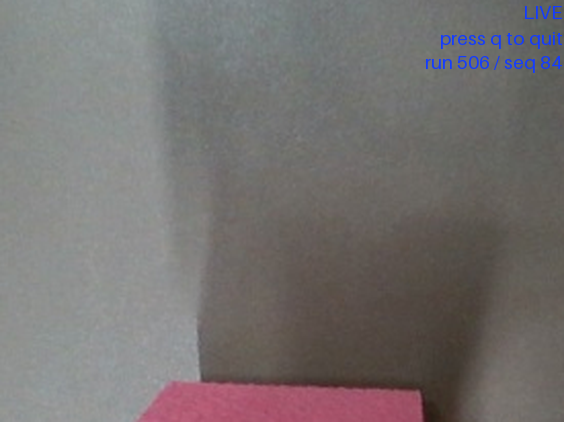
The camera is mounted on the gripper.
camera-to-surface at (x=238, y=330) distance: 199 millimetres.
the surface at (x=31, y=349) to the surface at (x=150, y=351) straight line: 31 millimetres.
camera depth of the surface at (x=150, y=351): 203 millimetres.
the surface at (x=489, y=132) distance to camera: 185 millimetres.
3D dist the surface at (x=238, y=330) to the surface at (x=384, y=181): 52 millimetres.
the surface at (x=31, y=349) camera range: 206 millimetres.
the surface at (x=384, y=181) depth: 190 millimetres.
